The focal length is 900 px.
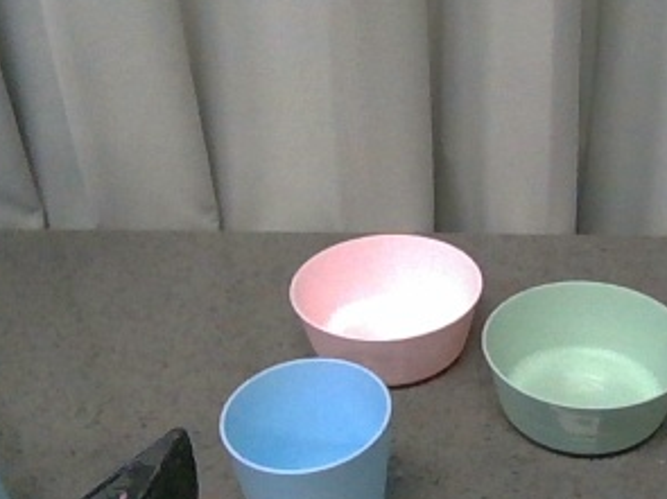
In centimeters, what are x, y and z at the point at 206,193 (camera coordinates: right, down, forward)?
(-9.8, -4.5, 74.0)

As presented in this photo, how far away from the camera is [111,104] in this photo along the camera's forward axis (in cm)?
68.7

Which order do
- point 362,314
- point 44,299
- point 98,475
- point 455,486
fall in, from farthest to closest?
point 44,299 → point 362,314 → point 98,475 → point 455,486

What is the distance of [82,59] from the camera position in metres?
0.665

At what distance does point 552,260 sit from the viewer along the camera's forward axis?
2.175ft

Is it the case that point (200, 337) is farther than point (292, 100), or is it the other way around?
point (292, 100)

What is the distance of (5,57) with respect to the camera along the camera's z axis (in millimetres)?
714

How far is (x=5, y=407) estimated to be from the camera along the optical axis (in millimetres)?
574

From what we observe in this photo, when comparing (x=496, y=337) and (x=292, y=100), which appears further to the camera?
(x=292, y=100)

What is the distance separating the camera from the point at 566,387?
530 millimetres

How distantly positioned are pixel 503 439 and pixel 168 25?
0.372m

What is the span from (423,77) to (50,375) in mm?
322

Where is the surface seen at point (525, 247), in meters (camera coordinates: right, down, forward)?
(0.149, -0.002, 0.682)

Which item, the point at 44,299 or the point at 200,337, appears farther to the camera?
the point at 44,299

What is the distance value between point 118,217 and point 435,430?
35.4 centimetres

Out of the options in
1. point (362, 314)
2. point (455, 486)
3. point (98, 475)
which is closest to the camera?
point (455, 486)

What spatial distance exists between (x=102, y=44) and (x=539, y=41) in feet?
0.998

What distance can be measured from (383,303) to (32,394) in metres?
0.225

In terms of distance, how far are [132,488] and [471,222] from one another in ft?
2.140

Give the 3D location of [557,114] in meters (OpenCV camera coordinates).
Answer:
(0.164, -0.100, 0.645)

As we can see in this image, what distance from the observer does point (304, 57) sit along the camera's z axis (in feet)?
2.143

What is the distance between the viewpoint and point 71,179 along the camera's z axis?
75.1cm

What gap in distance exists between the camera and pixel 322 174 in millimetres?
707
